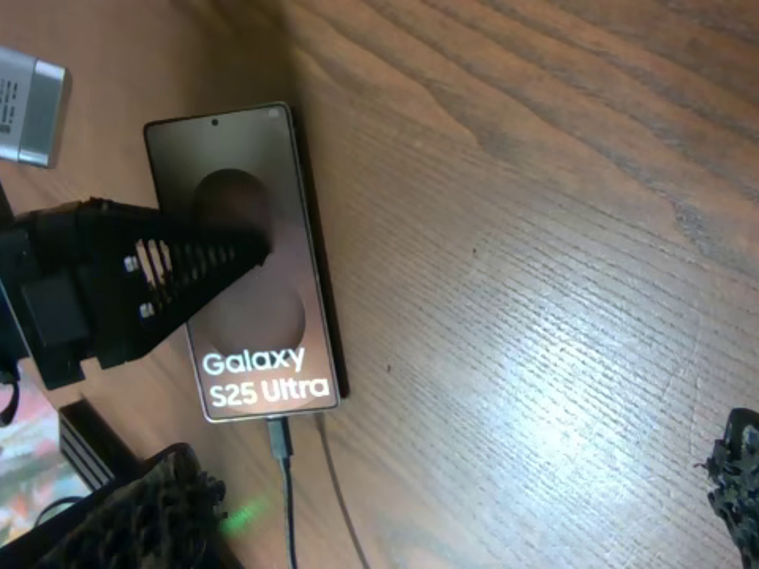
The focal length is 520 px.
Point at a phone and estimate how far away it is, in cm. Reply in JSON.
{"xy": [223, 158], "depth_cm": 25.3}
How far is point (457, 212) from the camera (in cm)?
21.9
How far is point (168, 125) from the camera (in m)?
0.252
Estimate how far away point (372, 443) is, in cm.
28.1
